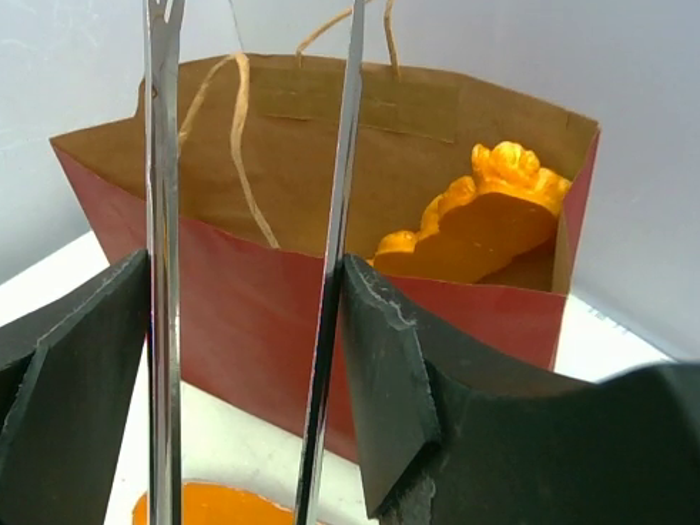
Measured at the fingertips, my distance to the bag seen at x=258, y=126 is 28.2 centimetres.
In this image, the wavy orange loaf seen at x=496, y=214 sits on the gripper's right.
In the photo, the tan loop handle seen at x=188, y=124 is found to the left of the gripper.
